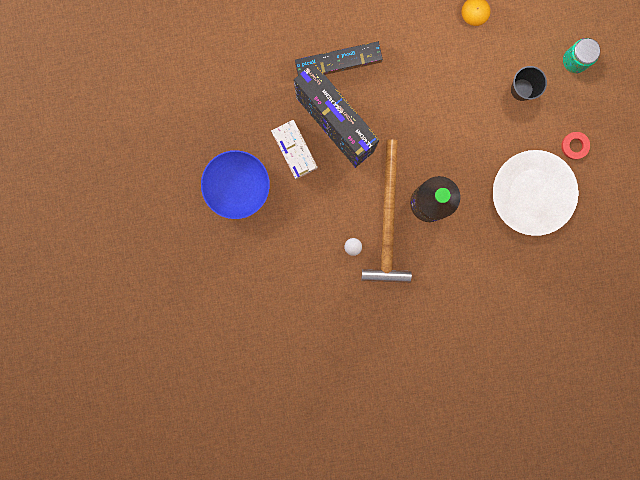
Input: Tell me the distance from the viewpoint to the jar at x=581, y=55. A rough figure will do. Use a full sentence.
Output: Along the camera's viewing axis, the jar at x=581, y=55 is 9 feet out.
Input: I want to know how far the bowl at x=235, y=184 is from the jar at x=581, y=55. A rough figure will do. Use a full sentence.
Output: The jar at x=581, y=55 lies at a distance from the bowl at x=235, y=184 of about 3 feet.
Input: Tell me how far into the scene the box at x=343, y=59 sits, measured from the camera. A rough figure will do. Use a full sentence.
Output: The box at x=343, y=59 lies at roughly 9 feet from the camera.
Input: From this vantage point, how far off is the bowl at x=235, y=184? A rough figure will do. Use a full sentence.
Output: The bowl at x=235, y=184 appears at a camera distance of 9 feet.
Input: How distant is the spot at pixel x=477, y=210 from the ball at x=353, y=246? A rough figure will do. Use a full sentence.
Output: The ball at x=353, y=246 and the spot at pixel x=477, y=210 are 1 foot apart.
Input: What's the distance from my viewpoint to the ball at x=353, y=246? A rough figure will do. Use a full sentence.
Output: Measured from the camera, the ball at x=353, y=246 is 9 feet away.
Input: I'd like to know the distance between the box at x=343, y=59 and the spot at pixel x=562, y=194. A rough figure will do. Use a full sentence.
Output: As the crow flies, the box at x=343, y=59 to the spot at pixel x=562, y=194 is 2 feet.
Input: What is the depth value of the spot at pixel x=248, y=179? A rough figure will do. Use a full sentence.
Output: By my estimate, the spot at pixel x=248, y=179 is 9 feet from the camera.
